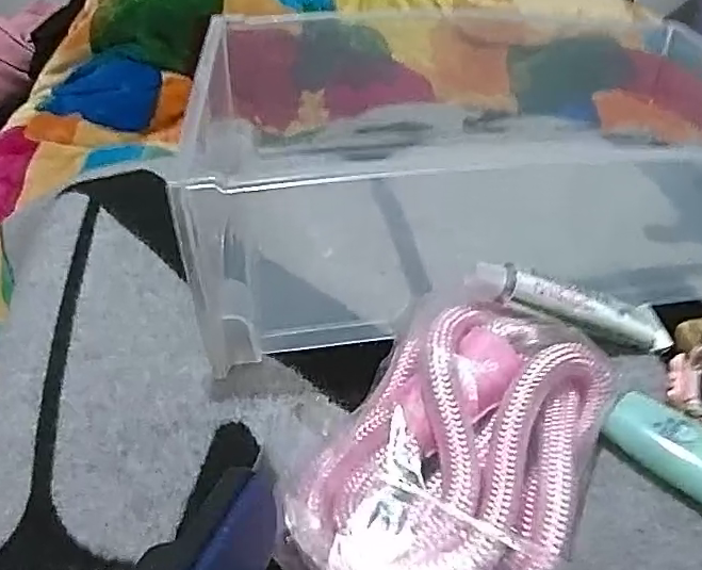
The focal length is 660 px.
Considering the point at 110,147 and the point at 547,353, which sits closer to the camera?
the point at 547,353

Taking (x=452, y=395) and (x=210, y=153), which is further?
(x=210, y=153)

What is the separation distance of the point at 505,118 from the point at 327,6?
55.0 cm

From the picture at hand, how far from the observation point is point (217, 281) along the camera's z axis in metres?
0.20

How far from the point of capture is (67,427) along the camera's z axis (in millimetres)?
206

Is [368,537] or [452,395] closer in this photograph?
[368,537]

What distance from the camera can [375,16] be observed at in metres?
0.30

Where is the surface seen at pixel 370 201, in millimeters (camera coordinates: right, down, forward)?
(5, -24, 191)

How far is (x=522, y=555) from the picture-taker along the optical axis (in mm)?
144

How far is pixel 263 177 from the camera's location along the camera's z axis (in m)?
0.18

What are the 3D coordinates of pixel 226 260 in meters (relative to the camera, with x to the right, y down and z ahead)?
(-0.038, -0.007, 0.196)

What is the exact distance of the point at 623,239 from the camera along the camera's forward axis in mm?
215

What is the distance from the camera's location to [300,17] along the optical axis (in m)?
0.30

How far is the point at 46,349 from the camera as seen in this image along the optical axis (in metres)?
0.23

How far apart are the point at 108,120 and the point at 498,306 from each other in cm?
54.4

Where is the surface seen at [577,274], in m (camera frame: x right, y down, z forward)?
(0.081, -0.004, 0.224)

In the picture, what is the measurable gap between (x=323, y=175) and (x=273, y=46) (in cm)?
15.3

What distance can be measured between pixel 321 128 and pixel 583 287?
0.17m

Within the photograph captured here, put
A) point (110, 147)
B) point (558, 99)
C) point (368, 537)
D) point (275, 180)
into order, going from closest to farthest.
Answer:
point (368, 537) < point (275, 180) < point (558, 99) < point (110, 147)

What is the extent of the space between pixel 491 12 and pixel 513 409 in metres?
0.22

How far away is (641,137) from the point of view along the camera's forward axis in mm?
358

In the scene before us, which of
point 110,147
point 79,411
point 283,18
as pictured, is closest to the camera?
point 79,411

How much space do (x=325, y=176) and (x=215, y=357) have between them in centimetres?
7.8
